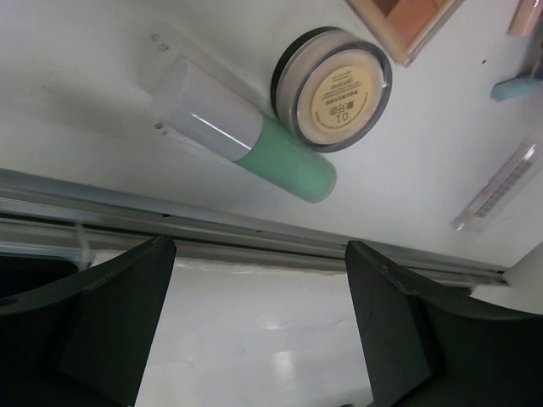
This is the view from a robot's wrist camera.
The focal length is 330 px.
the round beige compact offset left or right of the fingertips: Right by 0.04 metres
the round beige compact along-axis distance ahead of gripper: 0.07 metres
